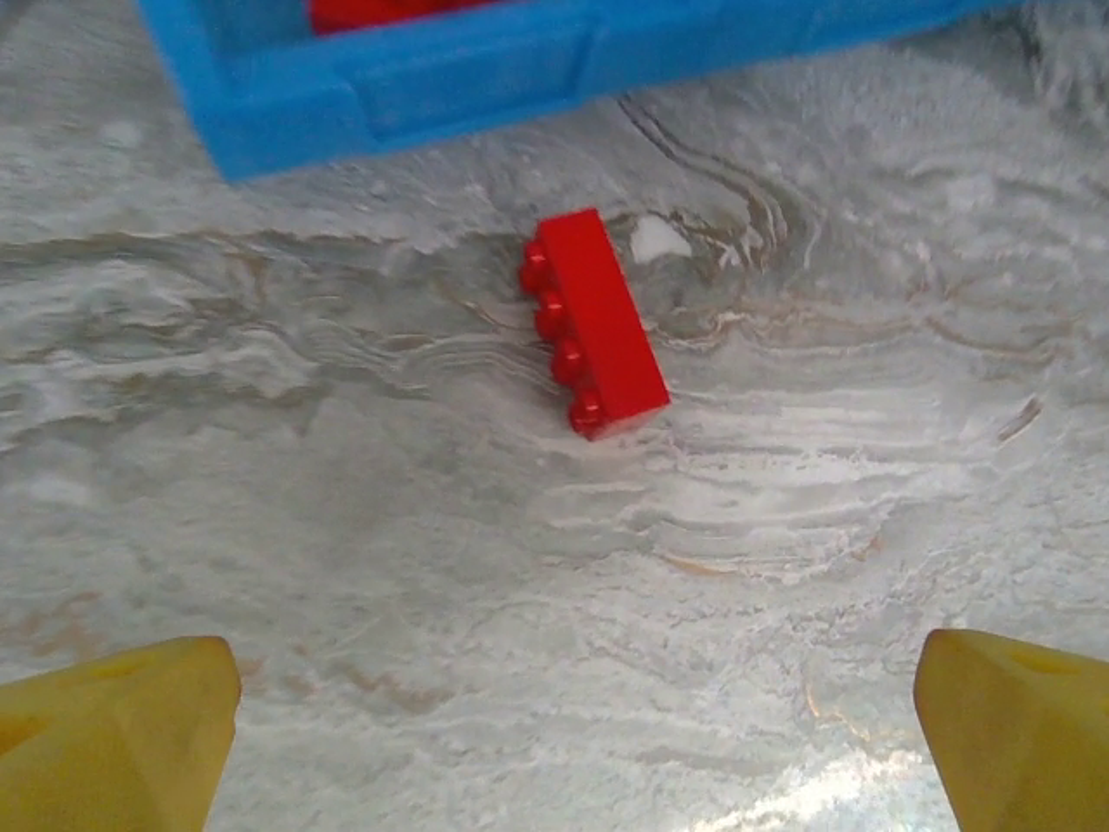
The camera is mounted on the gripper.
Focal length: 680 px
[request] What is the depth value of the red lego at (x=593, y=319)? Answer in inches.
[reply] 7.7 inches
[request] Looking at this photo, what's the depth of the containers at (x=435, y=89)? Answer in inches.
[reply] 7.4 inches
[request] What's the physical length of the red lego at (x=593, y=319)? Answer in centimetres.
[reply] 6.4 centimetres
